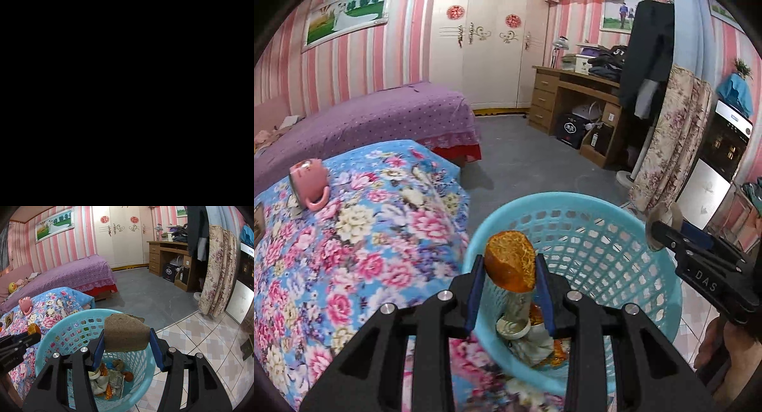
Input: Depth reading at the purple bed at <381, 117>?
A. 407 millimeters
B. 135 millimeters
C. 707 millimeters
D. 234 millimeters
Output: C.
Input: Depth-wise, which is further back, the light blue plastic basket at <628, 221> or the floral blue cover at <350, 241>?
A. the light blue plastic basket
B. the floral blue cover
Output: A.
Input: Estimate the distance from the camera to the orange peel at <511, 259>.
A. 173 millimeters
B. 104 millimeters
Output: B.
